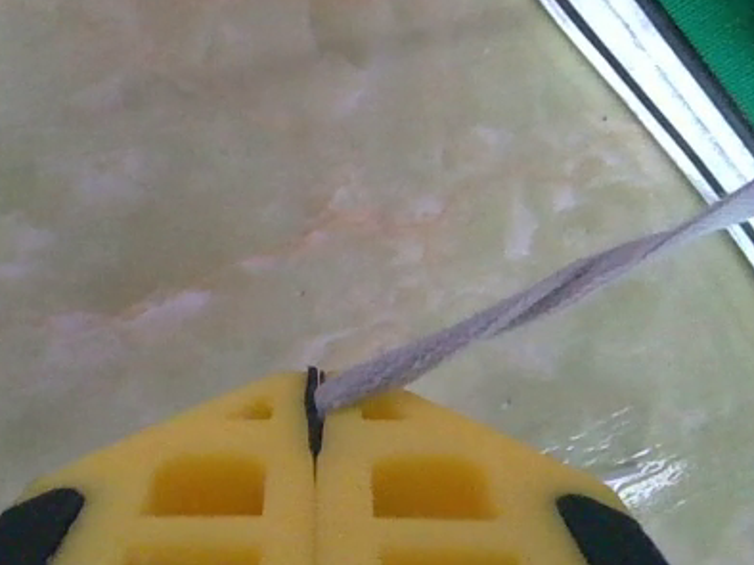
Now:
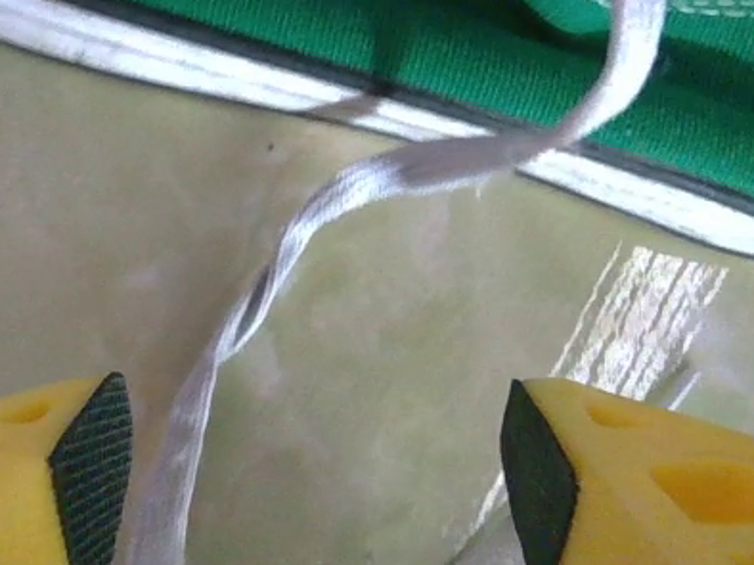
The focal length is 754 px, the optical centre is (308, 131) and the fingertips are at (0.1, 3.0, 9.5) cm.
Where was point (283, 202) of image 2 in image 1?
[591, 155]
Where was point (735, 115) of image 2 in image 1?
out of view
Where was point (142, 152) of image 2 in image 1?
[531, 62]
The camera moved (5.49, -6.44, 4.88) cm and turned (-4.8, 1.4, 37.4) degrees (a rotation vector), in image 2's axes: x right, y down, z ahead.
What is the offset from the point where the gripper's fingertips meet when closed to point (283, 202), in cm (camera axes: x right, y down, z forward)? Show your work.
In image 1: (591, 155)
Lens distortion: small
Corrected for the turn = (591, 155) rotated by (4.8, -1.4, -37.4) degrees = (511, -75)
Parallax in y = -75 - 202 = -277 px
Pixels from centre = -75 - 131 = -206 px
Depth = (focal length * move down - pixels from centre * move ahead) / parallax = (754 * (-6.44) - (-206) * 4.88) / (-277) = (-4855.76 - (-1005.28)) / (-277) = -3850.48 / (-277) = 13.9 cm
Right of the camera = (x - centre x) * depth / focal length = (283 - 308) * 13.9 / 754 = -0.5 cm
Down from the camera = (y - centre y) * depth / focal length = (202 - 131) * 13.9 / 754 = 1.3 cm
From the fingertips = (right, down, depth) - fingertips = (-0.5, 1.3, 13.9) - (0.1, 3.0, 9.5) = (-0.6, -1.7, 4.4) cm
Would the fingertips close on that exact spot? no
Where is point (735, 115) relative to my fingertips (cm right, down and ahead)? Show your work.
In image 1: out of view, so can't triangulate
Depth: about 11.4 cm
Right of the camera = (x - centre x) * depth / focal length = (735 - 308) * 11.4 / 754 = 6.5 cm
Down from the camera = (y - centre y) * depth / focal length = (115 - 131) * 11.4 / 754 = -0.2 cm
From the fingertips = (right, down, depth) - fingertips = (6.5, -0.2, 11.4) - (0.1, 3.0, 9.5) = (6.4, -3.2, 1.9) cm
Would the fingertips close on that exact spot? no
